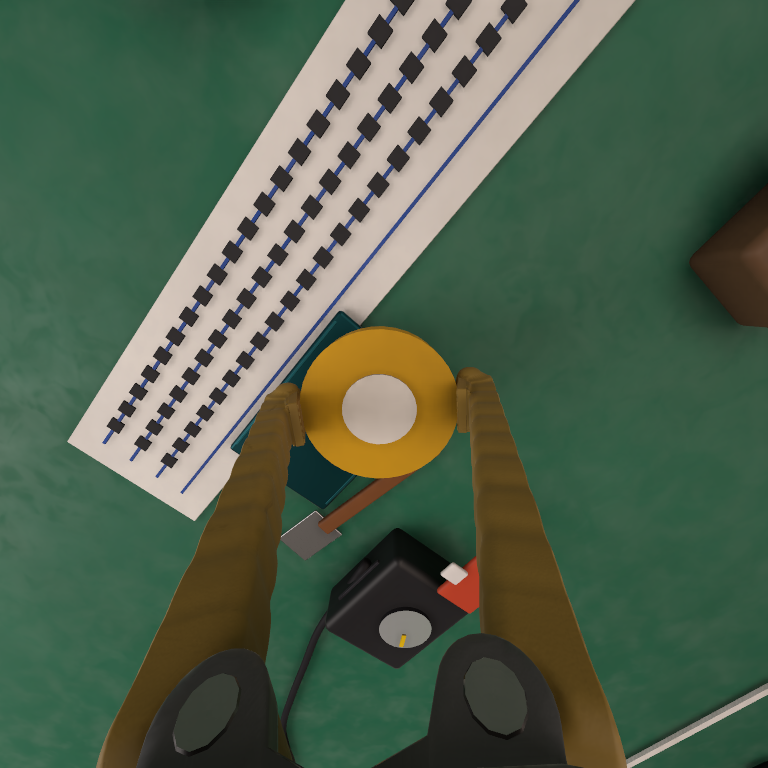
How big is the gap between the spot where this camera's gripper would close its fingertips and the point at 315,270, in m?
0.123

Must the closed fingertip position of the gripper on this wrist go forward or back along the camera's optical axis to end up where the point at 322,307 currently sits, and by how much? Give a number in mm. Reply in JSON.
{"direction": "forward", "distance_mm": 24}

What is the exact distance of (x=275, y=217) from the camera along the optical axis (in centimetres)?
23.7

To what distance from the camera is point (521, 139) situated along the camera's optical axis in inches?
8.80

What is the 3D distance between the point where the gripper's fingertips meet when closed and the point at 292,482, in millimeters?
146

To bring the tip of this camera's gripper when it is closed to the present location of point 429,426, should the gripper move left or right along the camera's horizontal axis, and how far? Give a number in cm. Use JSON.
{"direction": "right", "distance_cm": 3.9}

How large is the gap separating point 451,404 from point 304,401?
0.361 ft

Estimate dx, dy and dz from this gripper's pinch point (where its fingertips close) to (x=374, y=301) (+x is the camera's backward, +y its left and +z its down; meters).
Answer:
(-0.022, 0.005, -0.086)

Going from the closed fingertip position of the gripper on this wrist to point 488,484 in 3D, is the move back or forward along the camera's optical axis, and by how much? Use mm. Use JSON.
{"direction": "back", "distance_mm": 134}

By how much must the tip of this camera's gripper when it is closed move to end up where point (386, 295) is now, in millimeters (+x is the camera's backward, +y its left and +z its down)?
(-23, -6, -91)

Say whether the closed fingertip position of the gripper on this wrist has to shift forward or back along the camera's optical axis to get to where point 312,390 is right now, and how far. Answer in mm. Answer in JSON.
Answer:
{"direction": "back", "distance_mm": 20}

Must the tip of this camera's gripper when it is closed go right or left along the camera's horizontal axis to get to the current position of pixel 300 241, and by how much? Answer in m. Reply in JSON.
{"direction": "left", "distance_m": 0.066}

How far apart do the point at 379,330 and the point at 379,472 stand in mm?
114

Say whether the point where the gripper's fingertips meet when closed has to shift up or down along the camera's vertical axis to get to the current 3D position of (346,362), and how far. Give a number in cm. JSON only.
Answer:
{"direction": "up", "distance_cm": 2.8}

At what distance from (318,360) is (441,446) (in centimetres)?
11.5

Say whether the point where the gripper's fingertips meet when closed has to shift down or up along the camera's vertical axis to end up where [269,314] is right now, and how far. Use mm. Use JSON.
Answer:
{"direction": "up", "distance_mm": 75}

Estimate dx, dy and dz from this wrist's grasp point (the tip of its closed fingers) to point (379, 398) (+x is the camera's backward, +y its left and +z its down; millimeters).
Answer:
(20, 0, -2)

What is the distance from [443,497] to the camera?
31.8 centimetres

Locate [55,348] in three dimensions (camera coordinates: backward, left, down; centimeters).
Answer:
(-27.1, 30.8, -3.3)

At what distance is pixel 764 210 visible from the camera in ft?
0.711
